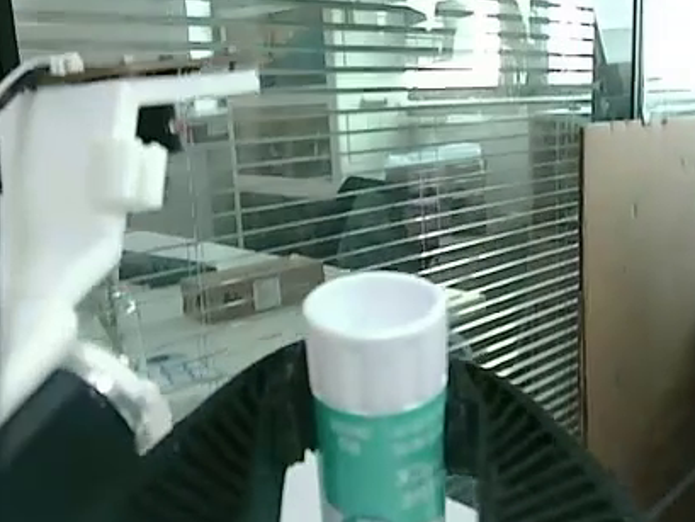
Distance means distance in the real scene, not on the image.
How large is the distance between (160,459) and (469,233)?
3.256 ft

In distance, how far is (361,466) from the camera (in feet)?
0.41

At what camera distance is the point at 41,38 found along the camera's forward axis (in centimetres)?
66.2

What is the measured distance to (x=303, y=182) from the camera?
88.1 cm

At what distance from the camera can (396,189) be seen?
0.97 meters

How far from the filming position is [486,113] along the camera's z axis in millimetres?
1069

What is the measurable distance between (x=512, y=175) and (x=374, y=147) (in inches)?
10.86

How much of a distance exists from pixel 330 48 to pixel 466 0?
0.25m

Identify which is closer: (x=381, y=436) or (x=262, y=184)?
(x=381, y=436)

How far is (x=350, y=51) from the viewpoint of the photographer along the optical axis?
2.960 feet

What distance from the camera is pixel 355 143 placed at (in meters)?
0.92

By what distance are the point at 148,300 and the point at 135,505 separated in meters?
0.71

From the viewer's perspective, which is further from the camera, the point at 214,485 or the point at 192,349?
the point at 192,349

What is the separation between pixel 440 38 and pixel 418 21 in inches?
1.62

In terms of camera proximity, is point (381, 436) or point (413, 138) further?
point (413, 138)

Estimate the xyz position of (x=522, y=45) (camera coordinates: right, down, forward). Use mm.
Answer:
(255, -315, 1102)

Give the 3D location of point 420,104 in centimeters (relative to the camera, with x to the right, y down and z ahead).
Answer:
(9.4, -20.2, 98.5)

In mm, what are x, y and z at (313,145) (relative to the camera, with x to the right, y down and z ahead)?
(-39, -133, 883)

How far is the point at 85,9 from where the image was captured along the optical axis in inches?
27.11

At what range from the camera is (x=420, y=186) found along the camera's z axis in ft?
3.29

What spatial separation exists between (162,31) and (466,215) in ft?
1.62
